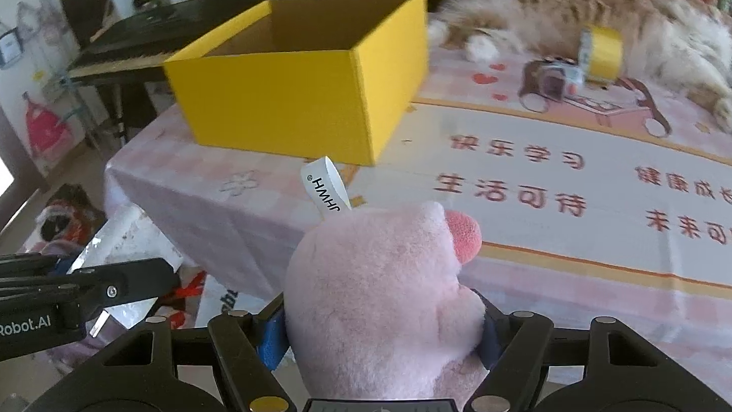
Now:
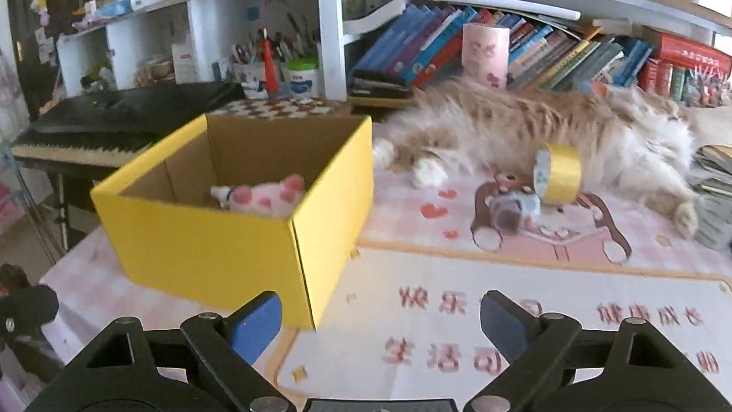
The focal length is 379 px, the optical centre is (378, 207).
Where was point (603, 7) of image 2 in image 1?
out of view
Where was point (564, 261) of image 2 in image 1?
[606, 128]
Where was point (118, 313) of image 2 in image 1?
[185, 171]
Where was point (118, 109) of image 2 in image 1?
[175, 18]
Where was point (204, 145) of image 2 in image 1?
[266, 27]
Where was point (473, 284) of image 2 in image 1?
[520, 136]
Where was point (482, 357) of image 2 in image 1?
[527, 192]
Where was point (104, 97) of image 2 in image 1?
[159, 12]
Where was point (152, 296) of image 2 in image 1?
[219, 153]
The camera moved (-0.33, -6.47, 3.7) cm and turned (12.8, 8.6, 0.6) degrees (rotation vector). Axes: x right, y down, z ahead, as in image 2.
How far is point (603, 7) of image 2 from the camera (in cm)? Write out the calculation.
Same point in image 1: out of view, so can't triangulate
Depth by eye ≈ 62.4 cm
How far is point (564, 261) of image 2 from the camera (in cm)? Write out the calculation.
Same point in image 1: (606, 128)
Lens distortion: too large to triangulate
Depth by eye ≈ 37.4 cm
